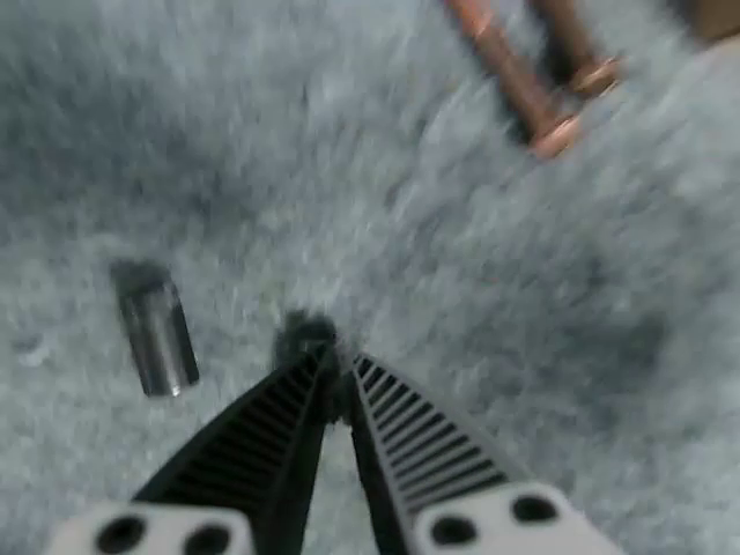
[request] Estimate how far pixel 356,539 lies from pixel 416,355 in the physical scene.
[reply] Approx. 70 millimetres
[request] What's the distance between pixel 671,430 and pixel 328,456?
[reply] Approx. 121 millimetres
[request] What is the depth value of pixel 416,355?
[reply] Approx. 180 millimetres
[request] Guess how far pixel 576,125 is from the lens.
[reply] Approx. 174 millimetres
[request] In this picture, how far from the camera is pixel 328,456?
[reply] Approx. 183 millimetres
[request] Along the viewing direction, how far away is pixel 98,362?
[reply] Approx. 175 millimetres
